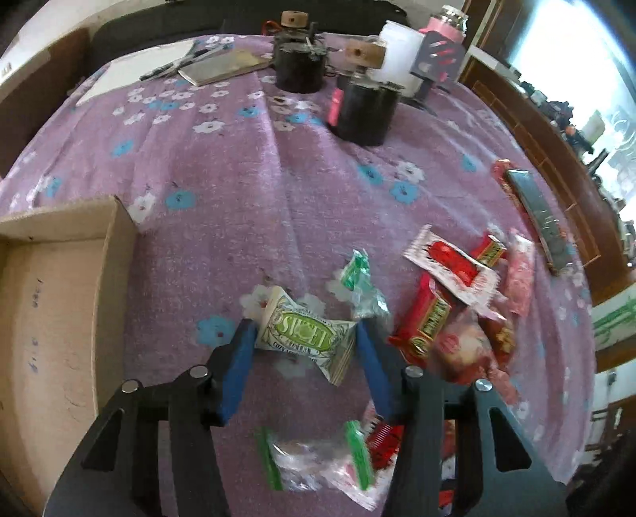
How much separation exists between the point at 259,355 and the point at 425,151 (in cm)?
23.5

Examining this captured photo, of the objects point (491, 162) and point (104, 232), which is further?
point (491, 162)

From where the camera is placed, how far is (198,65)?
0.241 metres

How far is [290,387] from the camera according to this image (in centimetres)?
11.4

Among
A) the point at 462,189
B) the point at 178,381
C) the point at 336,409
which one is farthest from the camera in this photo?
the point at 462,189

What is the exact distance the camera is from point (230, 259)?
0.137 m

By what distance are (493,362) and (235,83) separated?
367 mm

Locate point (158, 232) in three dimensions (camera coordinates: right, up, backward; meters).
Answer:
(-0.094, 0.018, -0.135)

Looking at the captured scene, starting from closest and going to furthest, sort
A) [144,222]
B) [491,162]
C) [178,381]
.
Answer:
1. [178,381]
2. [144,222]
3. [491,162]

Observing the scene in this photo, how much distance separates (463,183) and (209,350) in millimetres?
258

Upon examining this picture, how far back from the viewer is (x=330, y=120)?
19.2cm

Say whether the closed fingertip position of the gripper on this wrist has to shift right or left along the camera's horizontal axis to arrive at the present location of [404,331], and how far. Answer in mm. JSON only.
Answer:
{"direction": "right", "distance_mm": 53}

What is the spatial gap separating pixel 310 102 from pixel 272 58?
0.469 feet

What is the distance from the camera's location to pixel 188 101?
204 millimetres

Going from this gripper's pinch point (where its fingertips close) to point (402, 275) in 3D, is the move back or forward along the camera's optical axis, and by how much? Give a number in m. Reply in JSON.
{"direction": "forward", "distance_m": 0.021}

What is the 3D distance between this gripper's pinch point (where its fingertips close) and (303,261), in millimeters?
37

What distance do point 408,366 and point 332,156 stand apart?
0.526 ft

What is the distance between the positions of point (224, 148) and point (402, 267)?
0.159 metres

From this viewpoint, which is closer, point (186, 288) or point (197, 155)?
point (186, 288)

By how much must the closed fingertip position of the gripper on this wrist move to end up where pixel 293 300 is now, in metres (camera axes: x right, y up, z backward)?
(-0.007, 0.013, -0.003)

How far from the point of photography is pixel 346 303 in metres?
0.138

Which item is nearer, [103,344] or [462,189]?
[103,344]

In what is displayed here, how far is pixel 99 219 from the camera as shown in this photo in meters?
0.109

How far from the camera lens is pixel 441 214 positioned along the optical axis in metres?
0.180

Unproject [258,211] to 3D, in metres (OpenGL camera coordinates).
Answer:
(-0.030, 0.031, -0.152)

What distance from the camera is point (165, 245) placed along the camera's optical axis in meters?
0.133

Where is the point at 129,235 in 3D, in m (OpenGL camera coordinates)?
(-0.106, 0.015, -0.119)
